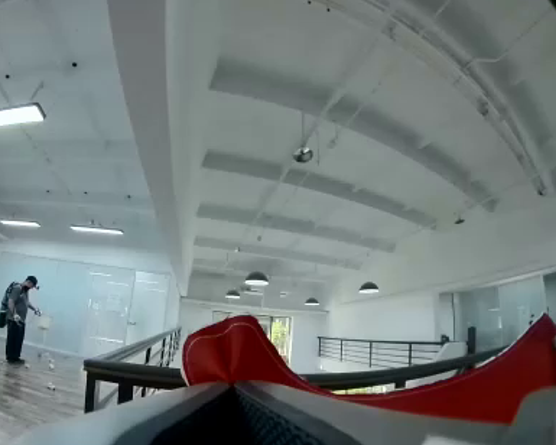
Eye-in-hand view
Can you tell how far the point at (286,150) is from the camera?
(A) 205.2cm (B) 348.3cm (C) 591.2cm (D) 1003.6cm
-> B
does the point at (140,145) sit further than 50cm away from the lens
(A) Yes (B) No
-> A
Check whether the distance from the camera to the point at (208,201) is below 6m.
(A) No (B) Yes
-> B
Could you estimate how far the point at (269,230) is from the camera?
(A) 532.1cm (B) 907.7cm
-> A
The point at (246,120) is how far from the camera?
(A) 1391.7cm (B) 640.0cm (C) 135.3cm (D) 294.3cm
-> D
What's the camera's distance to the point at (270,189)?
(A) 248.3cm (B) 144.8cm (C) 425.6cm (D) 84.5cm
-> C
